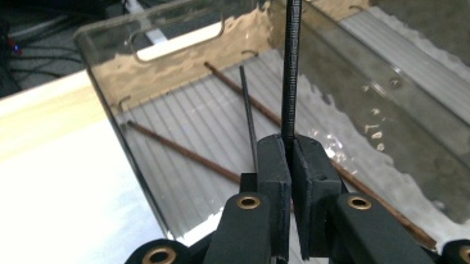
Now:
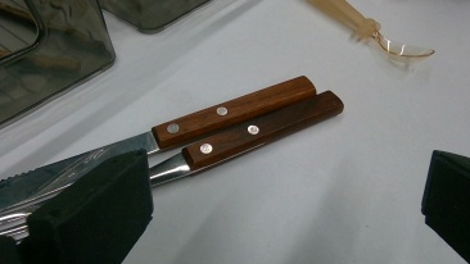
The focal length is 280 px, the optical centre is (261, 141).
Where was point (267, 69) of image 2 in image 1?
out of view
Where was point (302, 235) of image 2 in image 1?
out of view
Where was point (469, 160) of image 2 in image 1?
on the gripper
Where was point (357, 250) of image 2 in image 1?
out of view
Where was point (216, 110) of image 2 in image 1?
out of view
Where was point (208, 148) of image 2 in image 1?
out of view
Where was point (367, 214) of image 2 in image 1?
out of view
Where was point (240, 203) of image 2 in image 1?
out of view
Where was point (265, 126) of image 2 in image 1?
out of view
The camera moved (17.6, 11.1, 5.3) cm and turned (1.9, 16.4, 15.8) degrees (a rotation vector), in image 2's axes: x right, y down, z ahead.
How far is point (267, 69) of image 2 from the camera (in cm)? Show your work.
Same point in image 1: out of view, so can't triangulate
Depth ≈ 19.2 cm
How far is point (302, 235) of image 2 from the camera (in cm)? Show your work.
Same point in image 1: out of view, so can't triangulate
Depth ≈ 12.7 cm
